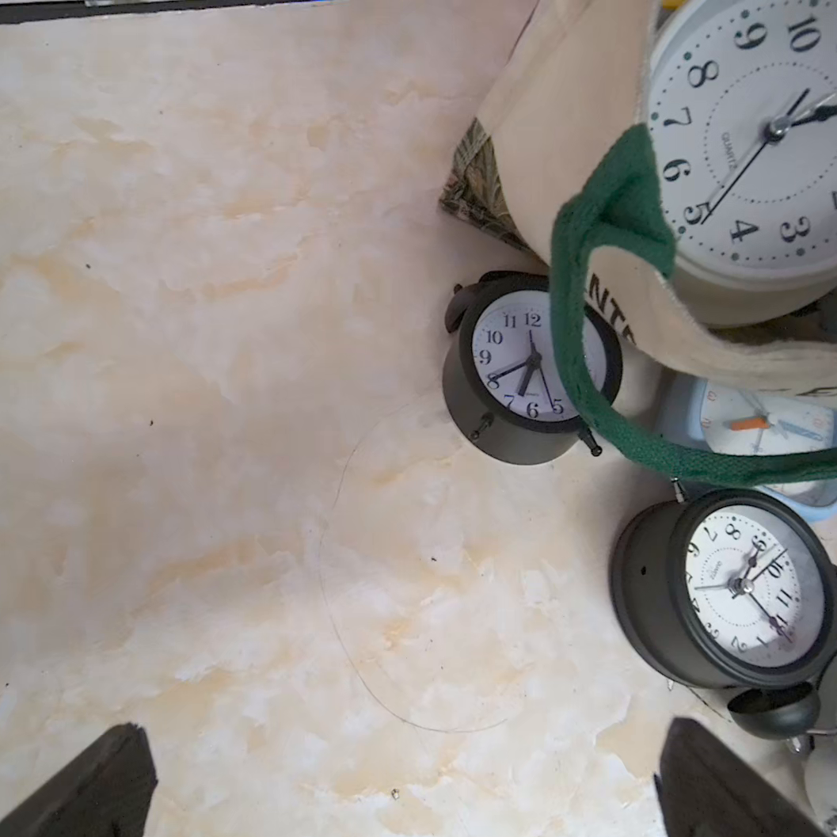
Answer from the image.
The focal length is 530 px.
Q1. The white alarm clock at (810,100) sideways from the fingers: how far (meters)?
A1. Maybe 0.146 m right.

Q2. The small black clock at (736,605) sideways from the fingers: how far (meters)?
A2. Maybe 0.152 m right.

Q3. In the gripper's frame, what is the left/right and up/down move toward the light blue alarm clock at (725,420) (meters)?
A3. It's 0.173 m right and 0.023 m down in the gripper's frame.

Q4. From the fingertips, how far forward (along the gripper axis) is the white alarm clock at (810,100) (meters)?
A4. About 0.157 m.

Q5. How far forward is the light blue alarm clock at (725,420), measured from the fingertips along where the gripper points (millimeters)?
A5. That'd be 195 mm.

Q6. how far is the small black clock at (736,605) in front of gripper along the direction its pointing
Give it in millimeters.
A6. 122 mm forward.

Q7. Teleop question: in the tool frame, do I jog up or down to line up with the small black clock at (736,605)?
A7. In gripper coordinates, pointing straight at the small black clock at (736,605) requires the gripper to move down.

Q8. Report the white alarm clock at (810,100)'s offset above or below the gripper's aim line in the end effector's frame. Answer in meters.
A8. For the arm to point straight at the white alarm clock at (810,100), its up/down shift in the gripper frame is 0.108 m up.

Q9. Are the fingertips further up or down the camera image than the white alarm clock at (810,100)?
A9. The fingertips are further down in the camera image.

